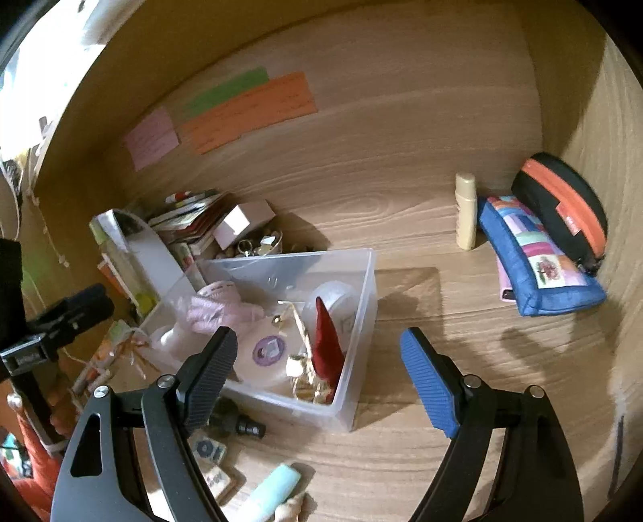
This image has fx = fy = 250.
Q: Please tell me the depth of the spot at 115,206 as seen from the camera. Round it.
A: Its depth is about 16 inches.
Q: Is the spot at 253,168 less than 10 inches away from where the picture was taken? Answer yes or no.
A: No
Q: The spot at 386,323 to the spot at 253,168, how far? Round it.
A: I get 11 inches.
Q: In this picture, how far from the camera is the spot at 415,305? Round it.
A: The camera is 10 inches from the spot at 415,305.
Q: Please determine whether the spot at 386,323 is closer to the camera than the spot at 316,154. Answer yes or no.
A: Yes
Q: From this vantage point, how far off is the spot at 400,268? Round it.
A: Maybe 12 inches.
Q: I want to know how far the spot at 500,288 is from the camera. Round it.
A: It's 9 inches away.
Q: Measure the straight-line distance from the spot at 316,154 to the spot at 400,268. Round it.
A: 8 inches or so.
